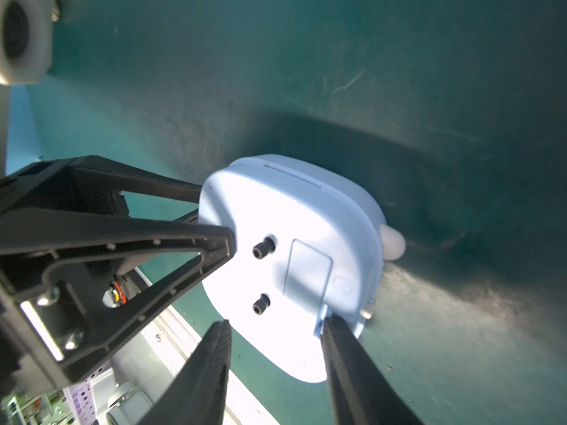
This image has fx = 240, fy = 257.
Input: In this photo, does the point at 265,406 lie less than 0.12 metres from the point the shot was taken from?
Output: Nope.
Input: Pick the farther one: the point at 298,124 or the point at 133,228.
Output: Farther: the point at 298,124
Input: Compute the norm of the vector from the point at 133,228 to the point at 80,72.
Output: About 0.270 metres.
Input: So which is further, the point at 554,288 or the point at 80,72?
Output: The point at 80,72 is further.
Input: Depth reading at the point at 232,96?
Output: It's about 0.139 metres away.
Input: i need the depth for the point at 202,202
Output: That's 0.120 metres.
